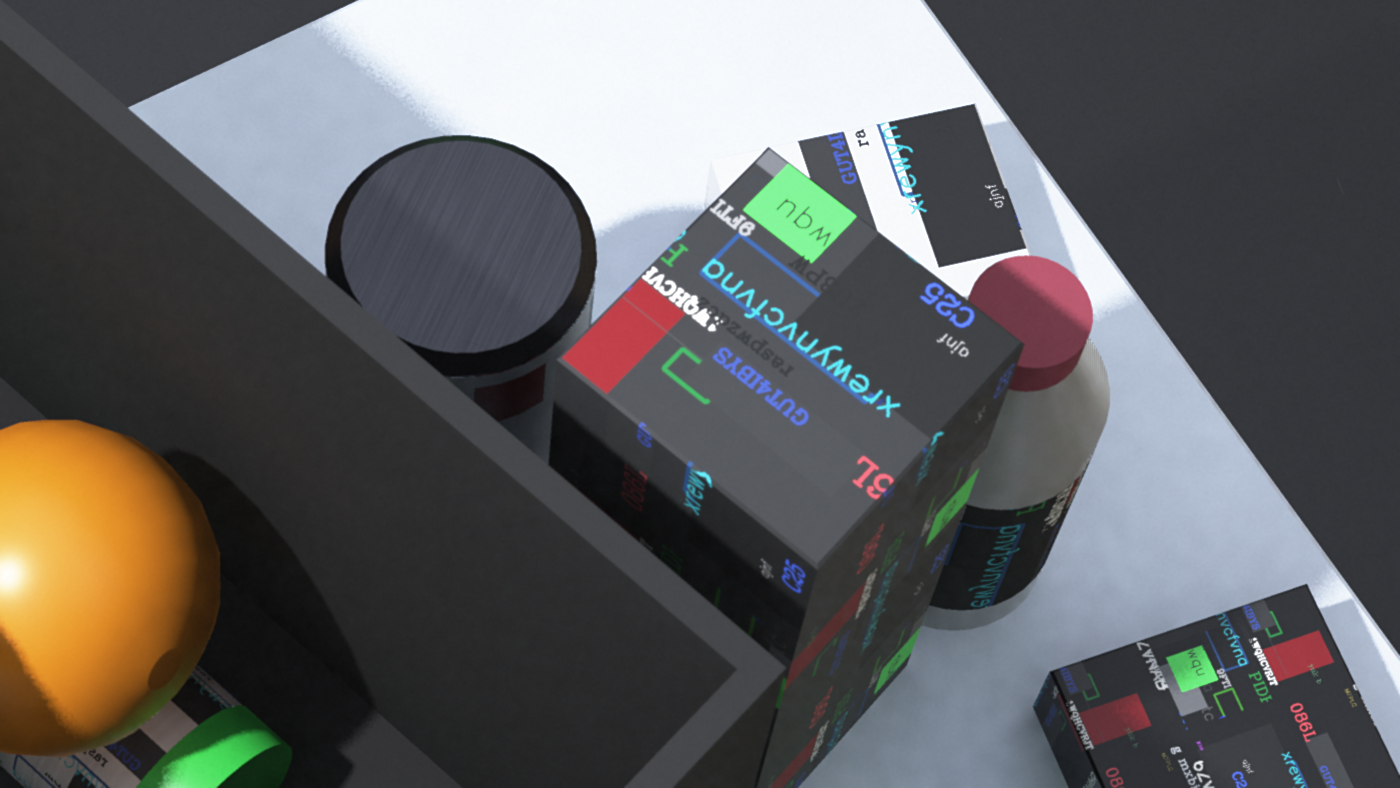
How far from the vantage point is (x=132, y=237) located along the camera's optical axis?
730mm

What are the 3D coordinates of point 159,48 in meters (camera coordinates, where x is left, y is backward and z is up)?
(0.308, -1.876, 0.197)

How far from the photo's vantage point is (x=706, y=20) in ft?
3.189

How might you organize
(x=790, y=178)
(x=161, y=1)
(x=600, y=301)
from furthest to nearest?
(x=161, y=1) → (x=600, y=301) → (x=790, y=178)

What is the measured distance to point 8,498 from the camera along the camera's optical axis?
747 millimetres

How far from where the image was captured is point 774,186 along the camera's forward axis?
2.373ft

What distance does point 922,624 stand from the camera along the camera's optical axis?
89.3cm

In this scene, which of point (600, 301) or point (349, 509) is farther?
point (600, 301)

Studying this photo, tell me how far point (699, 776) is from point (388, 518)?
123mm

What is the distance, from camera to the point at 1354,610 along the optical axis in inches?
35.66

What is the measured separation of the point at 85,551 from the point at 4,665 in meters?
0.031

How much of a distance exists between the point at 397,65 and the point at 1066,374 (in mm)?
261

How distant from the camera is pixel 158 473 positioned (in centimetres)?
76.9

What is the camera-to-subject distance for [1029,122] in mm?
1897

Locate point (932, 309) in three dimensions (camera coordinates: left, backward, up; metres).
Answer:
(-0.050, -0.713, 0.018)

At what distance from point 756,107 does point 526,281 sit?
0.186 m

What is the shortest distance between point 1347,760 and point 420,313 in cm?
27.0

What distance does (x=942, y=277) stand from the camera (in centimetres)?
90.9

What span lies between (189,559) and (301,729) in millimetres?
114

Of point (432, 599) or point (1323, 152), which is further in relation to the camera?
point (1323, 152)

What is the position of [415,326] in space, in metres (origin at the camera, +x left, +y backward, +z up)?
(0.068, -0.786, 0.016)

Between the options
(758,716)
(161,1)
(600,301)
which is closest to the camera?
(758,716)

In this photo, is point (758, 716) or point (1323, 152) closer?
point (758, 716)
